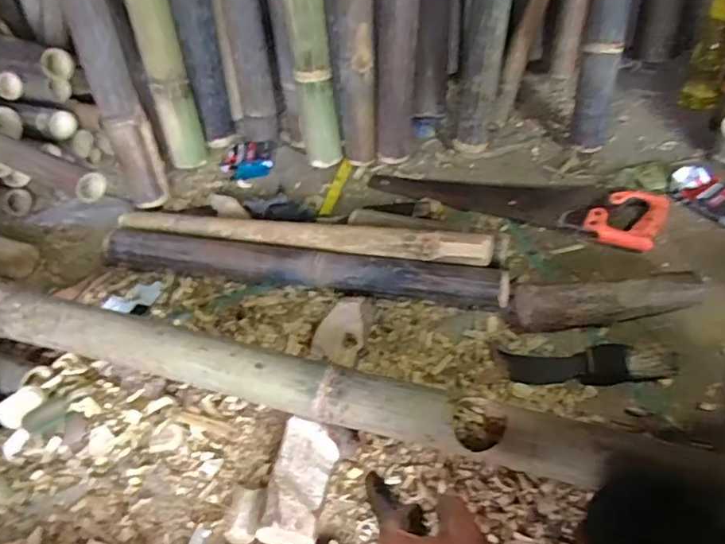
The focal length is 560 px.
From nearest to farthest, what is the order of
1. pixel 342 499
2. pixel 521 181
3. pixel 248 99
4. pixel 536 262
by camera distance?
1. pixel 342 499
2. pixel 536 262
3. pixel 521 181
4. pixel 248 99

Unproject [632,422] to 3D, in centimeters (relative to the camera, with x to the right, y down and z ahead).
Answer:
(33.8, 18.7, 67.8)

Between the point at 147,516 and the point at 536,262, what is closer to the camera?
the point at 147,516

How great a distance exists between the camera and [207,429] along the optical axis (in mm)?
755

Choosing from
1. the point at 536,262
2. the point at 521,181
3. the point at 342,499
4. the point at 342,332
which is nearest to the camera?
the point at 342,499

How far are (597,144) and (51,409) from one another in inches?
37.93

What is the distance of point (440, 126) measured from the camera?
112.7 centimetres

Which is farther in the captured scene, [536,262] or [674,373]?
[536,262]

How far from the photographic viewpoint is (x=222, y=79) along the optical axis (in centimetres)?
107.9

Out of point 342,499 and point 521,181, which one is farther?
point 521,181

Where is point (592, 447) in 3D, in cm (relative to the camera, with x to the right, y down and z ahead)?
(24.7, 18.6, 58.2)

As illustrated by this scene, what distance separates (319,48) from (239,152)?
0.271m

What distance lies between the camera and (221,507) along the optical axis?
68.7 cm

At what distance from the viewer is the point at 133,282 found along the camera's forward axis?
0.965m

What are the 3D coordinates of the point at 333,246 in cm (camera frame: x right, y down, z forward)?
(-4.2, -4.0, 86.9)

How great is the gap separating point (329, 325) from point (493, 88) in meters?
0.526

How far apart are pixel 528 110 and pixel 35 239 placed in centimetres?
97.7

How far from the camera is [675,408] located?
68.6 centimetres

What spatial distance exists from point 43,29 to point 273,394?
1178 millimetres

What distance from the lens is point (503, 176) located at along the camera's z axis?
3.269ft

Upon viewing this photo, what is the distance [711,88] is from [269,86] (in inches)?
33.01

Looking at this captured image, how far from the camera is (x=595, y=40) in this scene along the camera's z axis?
881 millimetres

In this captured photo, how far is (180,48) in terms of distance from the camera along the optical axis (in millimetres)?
1022
